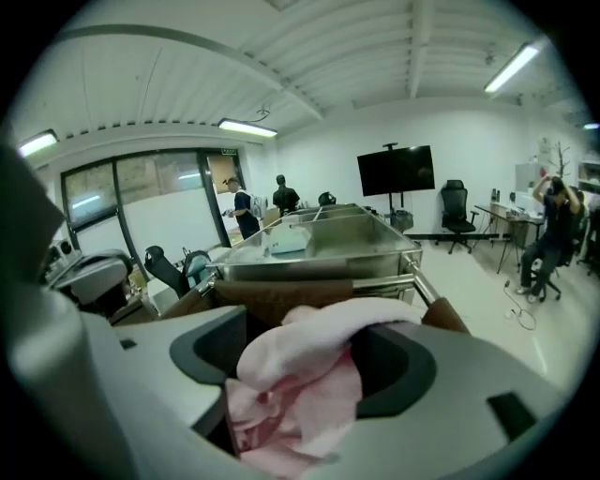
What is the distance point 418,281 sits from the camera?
0.17 meters

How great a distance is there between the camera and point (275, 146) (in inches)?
130.32

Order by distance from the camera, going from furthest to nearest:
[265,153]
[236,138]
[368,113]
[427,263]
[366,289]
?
[265,153], [236,138], [368,113], [427,263], [366,289]

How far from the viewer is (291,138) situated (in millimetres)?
2999

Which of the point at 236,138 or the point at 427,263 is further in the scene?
the point at 236,138

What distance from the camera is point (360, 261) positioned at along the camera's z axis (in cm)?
22.4

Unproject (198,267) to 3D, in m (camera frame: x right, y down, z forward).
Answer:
(-0.986, 0.282, 1.212)

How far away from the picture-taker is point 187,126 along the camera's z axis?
1723mm

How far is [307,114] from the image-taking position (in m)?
2.45

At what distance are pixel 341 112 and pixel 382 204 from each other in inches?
81.93

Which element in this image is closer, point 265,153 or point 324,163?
point 324,163

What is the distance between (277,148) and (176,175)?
2427mm

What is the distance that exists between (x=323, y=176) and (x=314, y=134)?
3.226 feet

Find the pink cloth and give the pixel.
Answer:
(310, 384)

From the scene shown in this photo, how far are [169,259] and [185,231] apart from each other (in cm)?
62.3

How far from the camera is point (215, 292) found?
294 mm

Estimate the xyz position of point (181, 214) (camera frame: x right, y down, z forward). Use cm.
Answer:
(-228.4, -48.4, 228.3)

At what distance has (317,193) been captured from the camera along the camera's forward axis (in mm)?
3216
